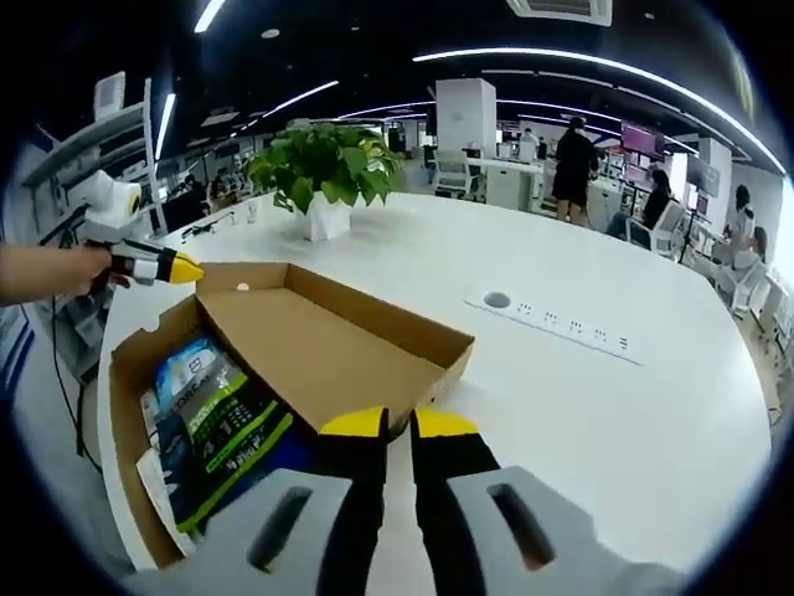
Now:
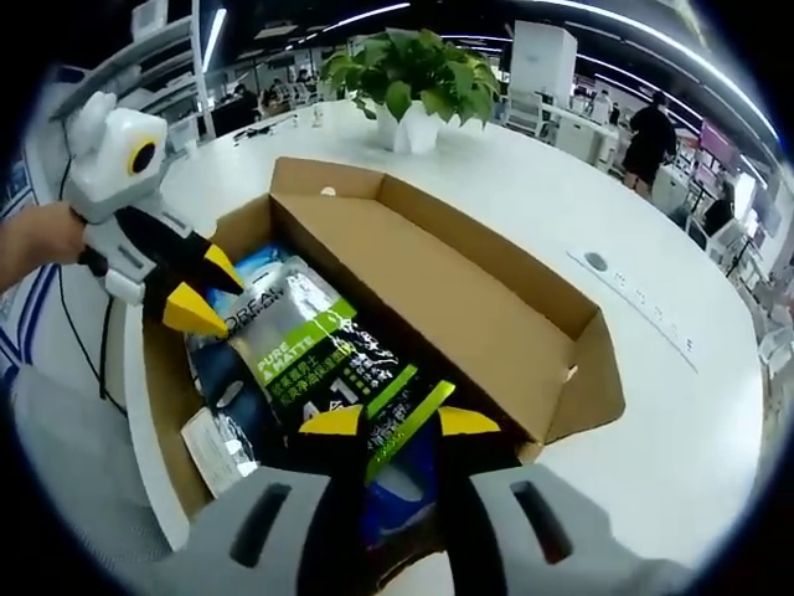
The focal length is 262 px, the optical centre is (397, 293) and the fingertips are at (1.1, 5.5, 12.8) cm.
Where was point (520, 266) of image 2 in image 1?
[392, 320]
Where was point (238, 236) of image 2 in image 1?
[175, 330]
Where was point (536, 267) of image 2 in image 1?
[407, 321]
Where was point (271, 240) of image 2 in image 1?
[202, 330]
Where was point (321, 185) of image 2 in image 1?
[236, 282]
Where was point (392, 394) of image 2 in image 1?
[254, 427]
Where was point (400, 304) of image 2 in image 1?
[265, 369]
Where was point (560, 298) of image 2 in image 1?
[433, 342]
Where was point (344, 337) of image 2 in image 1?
[235, 396]
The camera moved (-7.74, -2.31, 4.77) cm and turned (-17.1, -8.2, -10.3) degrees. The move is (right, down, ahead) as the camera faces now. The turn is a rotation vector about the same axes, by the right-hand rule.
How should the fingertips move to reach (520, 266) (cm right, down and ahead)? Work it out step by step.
Match in image 1: (392, 320)
Lens distortion: too large to triangulate
Depth by eye ≈ 22.8 cm
Right of the camera ≈ 11.6 cm
Down from the camera ≈ -2.6 cm
Offset = (right, down, depth) - fingertips = (11.6, -2.6, 22.8) - (1.1, 5.5, 12.8) = (10.5, -8.1, 10.0) cm
Is that point where the fingertips would close? no
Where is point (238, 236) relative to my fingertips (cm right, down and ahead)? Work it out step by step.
Match in image 1: (175, 330)
Lens distortion: too large to triangulate
Depth by eye ≈ 22.6 cm
Right of the camera ≈ -16.1 cm
Down from the camera ≈ -5.8 cm
Offset = (right, down, depth) - fingertips = (-16.1, -5.8, 22.6) - (1.1, 5.5, 12.8) = (-17.2, -11.3, 9.8) cm
Is that point where the fingertips would close? no
